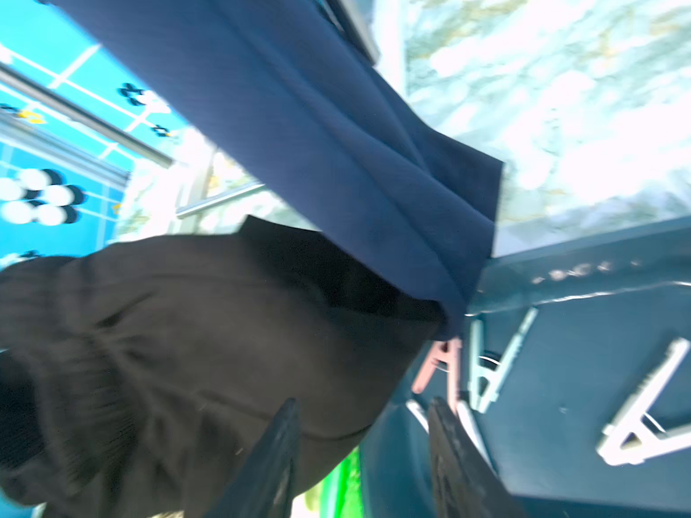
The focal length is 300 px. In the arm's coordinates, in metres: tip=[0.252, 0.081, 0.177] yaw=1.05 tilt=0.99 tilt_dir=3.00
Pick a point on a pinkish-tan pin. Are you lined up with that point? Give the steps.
Pinkish-tan pin: at (433, 361)
Where the gripper would land, going straight down: (460, 402)
Gap right in the image ≈ -0.015 m
Gap up in the image ≈ 0.027 m
Image right, in the arm's axes = (cos(yaw), sin(yaw)) = (cos(1.05), sin(1.05)) = (0.498, 0.867)
Image up, in the arm's axes = (-sin(yaw), cos(yaw)) = (-0.867, 0.498)
Move = gap right × image right + gap up × image up = -0.015 × (0.498, 0.867) + 0.027 × (-0.867, 0.498) = (-0.031, 0.000) m
Goal = tip + move = (0.252, 0.081) + (-0.031, 0.000) = (0.221, 0.081) m
Distance to move = √((-0.031)² + 0.000²) = 0.031 m
Lined up (within 0.02 m)? 0.031 ≥ 0.02, so no
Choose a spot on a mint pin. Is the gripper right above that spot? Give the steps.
Mint pin: at (474, 372)
Where the gripper would land, going straight down: (460, 402)
Gap right in the image ≈ 0.013 m
Gap up in the image ≈ 0.019 m
Image right, in the arm's axes = (cos(yaw), sin(yaw)) = (cos(1.05), sin(1.05)) = (0.498, 0.867)
Image up, in the arm's axes = (-sin(yaw), cos(yaw)) = (-0.867, 0.498)
Move = gap right × image right + gap up × image up = 0.013 × (0.498, 0.867) + 0.019 × (-0.867, 0.498) = (-0.010, 0.021) m
Goal = tip + move = (0.252, 0.081) + (-0.010, 0.021) = (0.242, 0.102) m
Distance to move = √((-0.010)² + 0.021²) = 0.023 m
Lined up (within 0.02 m)? 0.023 ≥ 0.02, so no
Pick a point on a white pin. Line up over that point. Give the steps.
White pin: at (648, 391)
Where the gripper would land, going straight down: (460, 402)
Gap right in the image ≈ 0.108 m
Gap up in the image ≈ 0.008 m
Image right, in the arm's axes = (cos(yaw), sin(yaw)) = (cos(1.05), sin(1.05)) = (0.498, 0.867)
Image up, in the arm's axes = (-sin(yaw), cos(yaw)) = (-0.867, 0.498)
Move = gap right × image right + gap up × image up = 0.108 × (0.498, 0.867) + 0.008 × (-0.867, 0.498) = (0.047, 0.098) m
Goal = tip + move = (0.252, 0.081) + (0.047, 0.098) = (0.299, 0.179) m
Distance to move = √(0.047² + 0.098²) = 0.109 m
Lined up before the move (within 0.02 m)? 0.109 ≥ 0.02, so no
